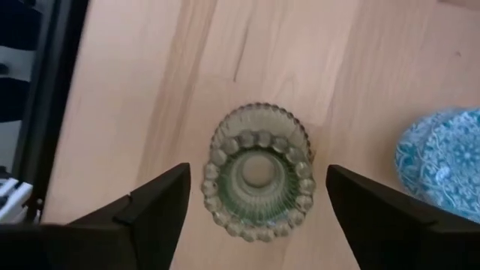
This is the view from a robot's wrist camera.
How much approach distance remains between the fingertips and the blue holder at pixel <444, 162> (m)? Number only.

0.015

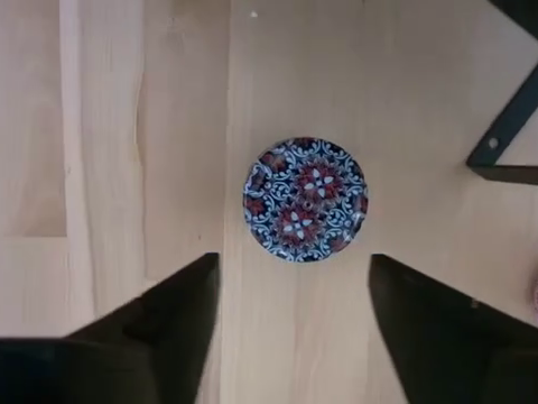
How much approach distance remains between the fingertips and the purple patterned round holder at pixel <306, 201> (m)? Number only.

0.069

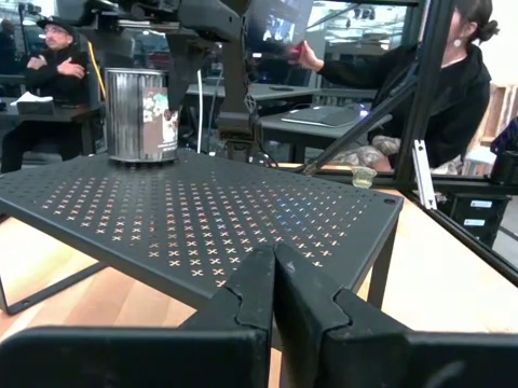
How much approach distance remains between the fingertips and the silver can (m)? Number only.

0.250

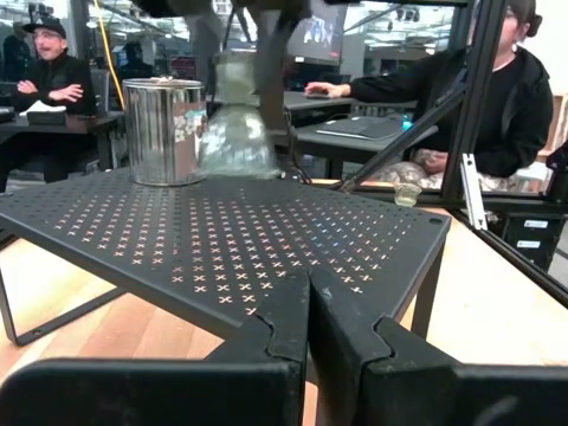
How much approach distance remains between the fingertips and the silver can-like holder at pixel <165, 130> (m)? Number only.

0.252

